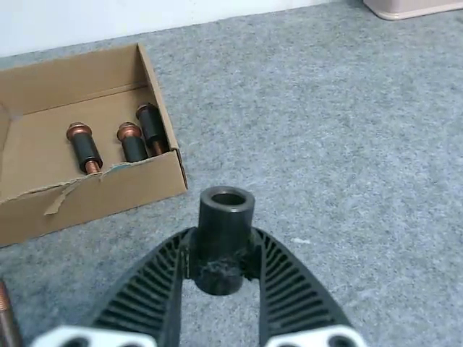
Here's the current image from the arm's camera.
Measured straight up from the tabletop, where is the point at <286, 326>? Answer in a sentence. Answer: Relative to the tabletop, the height of the point at <286, 326> is 13.0 cm.
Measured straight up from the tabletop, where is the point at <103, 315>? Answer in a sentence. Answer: The point at <103, 315> is 13.5 cm above the tabletop.
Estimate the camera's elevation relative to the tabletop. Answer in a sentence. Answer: The camera is 21.5 cm above the tabletop.
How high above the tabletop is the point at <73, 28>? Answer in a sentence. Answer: Relative to the tabletop, the height of the point at <73, 28> is 1.8 cm.
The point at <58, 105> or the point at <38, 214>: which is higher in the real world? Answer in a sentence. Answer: The one that's higher is the point at <38, 214>.
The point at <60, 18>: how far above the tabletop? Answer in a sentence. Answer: The point at <60, 18> is 3.1 cm above the tabletop.
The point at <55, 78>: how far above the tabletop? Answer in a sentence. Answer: The point at <55, 78> is 3.3 cm above the tabletop.
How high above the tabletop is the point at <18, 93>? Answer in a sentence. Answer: The point at <18, 93> is 2.8 cm above the tabletop.
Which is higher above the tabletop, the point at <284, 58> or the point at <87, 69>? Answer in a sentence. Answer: The one that's higher is the point at <87, 69>.
